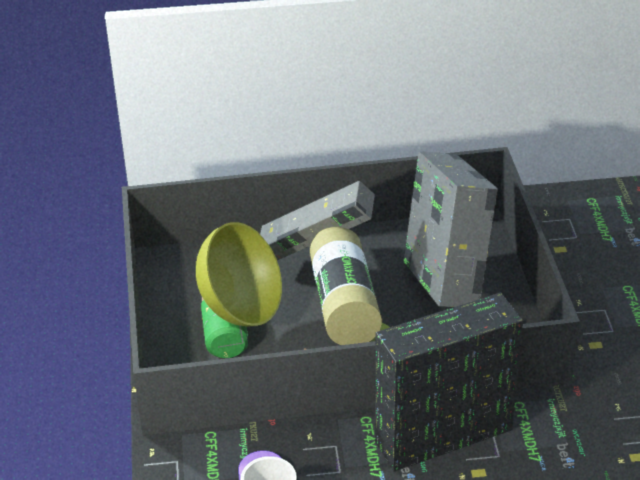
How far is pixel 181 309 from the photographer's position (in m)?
2.12

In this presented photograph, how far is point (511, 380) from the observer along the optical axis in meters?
1.86

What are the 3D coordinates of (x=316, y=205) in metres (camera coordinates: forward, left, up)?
(2.087, 0.005, 0.051)

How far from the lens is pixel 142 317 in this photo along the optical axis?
2104 mm

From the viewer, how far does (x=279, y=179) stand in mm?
2180

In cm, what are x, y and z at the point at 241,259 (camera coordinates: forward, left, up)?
(205.6, 11.4, -2.8)

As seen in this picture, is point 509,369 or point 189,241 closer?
point 509,369

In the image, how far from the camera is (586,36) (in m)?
2.43

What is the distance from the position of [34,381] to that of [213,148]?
3.294 feet

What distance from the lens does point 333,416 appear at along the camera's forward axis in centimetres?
195.0

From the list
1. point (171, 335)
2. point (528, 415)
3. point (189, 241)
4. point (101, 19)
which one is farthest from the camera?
point (101, 19)

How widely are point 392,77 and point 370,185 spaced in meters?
0.30

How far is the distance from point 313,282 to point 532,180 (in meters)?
0.64

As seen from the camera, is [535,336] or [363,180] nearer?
[535,336]

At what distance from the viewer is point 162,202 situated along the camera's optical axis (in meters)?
2.18

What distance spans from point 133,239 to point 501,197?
0.58 meters

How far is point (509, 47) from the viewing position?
2430 mm
